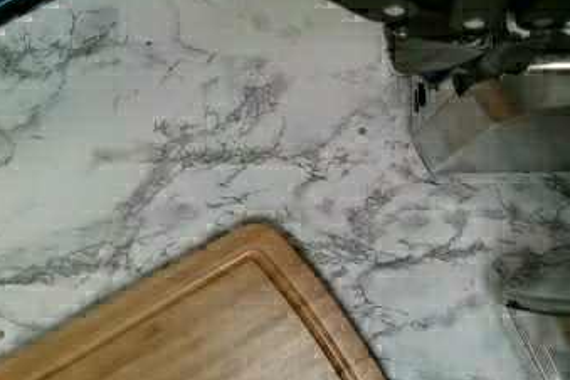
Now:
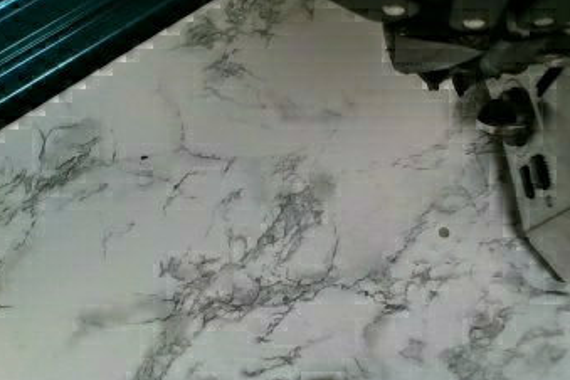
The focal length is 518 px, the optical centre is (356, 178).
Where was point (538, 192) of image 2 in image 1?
[419, 108]
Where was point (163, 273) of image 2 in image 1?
[157, 130]
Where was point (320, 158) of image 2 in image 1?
[280, 63]
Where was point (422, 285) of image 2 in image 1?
[340, 164]
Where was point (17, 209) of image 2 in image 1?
[52, 69]
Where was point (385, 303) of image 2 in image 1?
[312, 173]
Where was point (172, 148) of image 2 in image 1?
[170, 39]
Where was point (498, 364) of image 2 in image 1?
[381, 222]
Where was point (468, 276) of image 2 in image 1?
[372, 163]
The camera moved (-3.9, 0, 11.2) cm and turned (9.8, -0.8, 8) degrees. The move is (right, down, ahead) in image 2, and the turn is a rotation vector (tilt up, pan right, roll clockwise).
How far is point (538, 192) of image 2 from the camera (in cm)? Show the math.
In image 1: (419, 108)
Lens distortion: small
With the camera's turn undone = (419, 108) rotated by (-9.8, 0.8, -8) degrees = (422, 188)
Disparity in x = 422 - 538 = -116 px
Pixels from centre = 422 - 356 = 66 px
Depth = (focal length × move right - pixels from centre × move ahead) / disparity = (518 × (-3.9) - 66 × 11.2) / (-116) = (-2020.2 - 739.2) / (-116) = -2759.4 / (-116) = 23.8 cm
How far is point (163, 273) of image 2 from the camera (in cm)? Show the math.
In image 1: (157, 130)
Lens distortion: small
With the camera's turn undone = (157, 130) rotated by (-9.8, 0.8, -8) degrees = (166, 246)
Disparity in y = 246 - 273 = -27 px
Pixels from centre = 246 - 178 = 68 px
Depth = (focal length × move down - pixels from centre × move ahead) / disparity = (518 × 0 - 68 × 11.2) / (-27) = (0 - 761.6) / (-27) = -761.6 / (-27) = 28.2 cm
